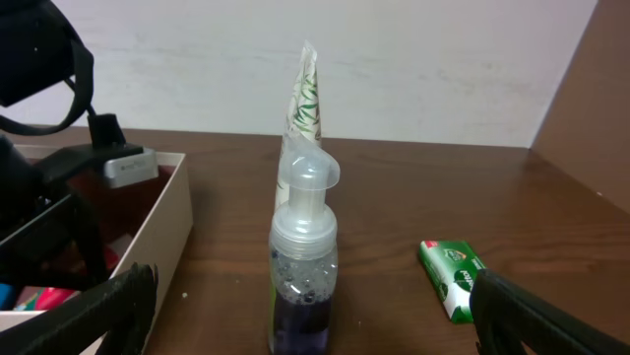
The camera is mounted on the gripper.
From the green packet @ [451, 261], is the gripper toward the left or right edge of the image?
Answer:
left
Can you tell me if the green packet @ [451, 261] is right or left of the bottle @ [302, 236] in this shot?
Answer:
right
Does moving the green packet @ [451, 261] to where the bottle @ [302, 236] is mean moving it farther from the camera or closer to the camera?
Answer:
closer
